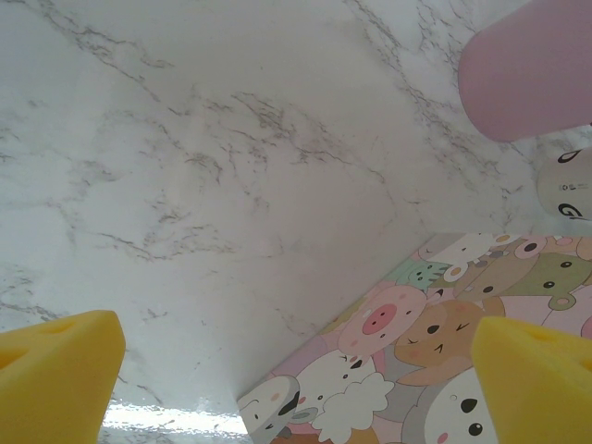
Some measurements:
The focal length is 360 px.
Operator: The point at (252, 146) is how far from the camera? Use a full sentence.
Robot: The point at (252, 146) lies at roughly 0.250 m from the camera.
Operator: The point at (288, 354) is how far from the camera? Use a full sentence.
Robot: The point at (288, 354) lies at roughly 0.260 m from the camera.
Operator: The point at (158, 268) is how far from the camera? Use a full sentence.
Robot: The point at (158, 268) lies at roughly 0.228 m from the camera.
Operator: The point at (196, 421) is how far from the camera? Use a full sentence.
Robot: The point at (196, 421) lies at roughly 0.236 m from the camera.
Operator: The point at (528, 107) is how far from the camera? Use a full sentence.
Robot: The point at (528, 107) lies at roughly 0.279 m from the camera.
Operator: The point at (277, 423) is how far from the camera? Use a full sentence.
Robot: The point at (277, 423) lies at roughly 0.205 m from the camera.
